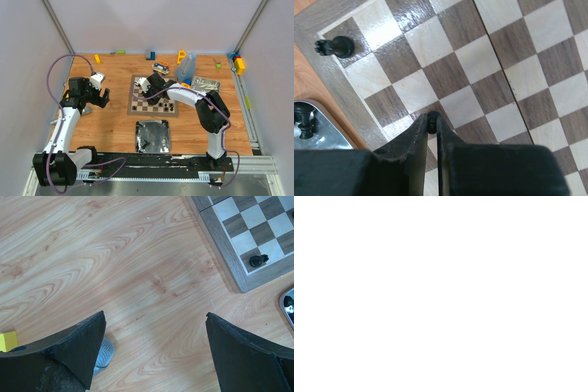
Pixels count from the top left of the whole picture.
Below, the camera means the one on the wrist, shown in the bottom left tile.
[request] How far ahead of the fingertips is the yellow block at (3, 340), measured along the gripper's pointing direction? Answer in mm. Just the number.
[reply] 42
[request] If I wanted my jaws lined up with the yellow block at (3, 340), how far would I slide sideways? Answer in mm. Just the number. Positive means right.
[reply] -252
